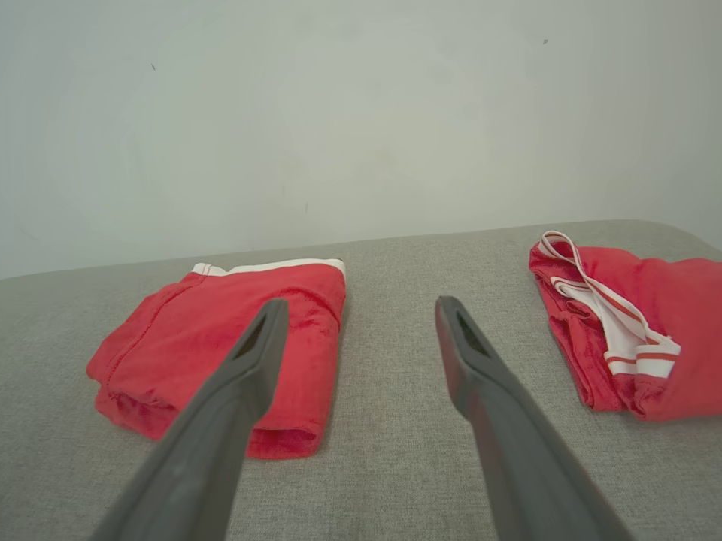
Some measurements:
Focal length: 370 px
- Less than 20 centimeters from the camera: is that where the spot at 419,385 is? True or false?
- False.
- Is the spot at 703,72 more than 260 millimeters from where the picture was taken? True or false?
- True.
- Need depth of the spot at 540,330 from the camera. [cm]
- 27.0 centimeters.
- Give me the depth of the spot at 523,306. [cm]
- 29.9 centimeters.
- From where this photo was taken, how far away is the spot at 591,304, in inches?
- 10.1 inches.
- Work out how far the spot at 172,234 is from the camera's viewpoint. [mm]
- 705 millimeters.
